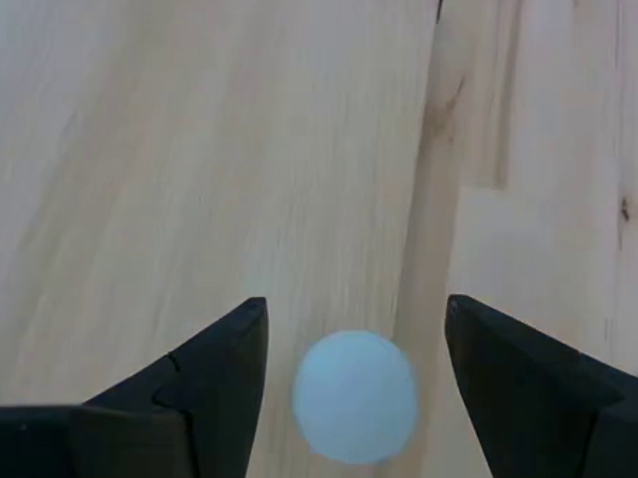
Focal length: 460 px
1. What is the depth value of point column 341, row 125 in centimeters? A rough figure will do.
about 17 cm
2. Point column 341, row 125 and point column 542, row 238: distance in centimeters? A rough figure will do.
about 10 cm
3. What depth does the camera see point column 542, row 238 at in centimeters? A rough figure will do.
about 20 cm
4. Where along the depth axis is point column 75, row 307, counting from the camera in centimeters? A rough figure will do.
about 16 cm
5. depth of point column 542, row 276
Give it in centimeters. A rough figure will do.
about 20 cm
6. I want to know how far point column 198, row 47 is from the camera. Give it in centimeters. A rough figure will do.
about 19 cm
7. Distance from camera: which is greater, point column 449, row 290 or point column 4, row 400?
point column 449, row 290
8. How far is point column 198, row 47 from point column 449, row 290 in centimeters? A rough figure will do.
about 15 cm
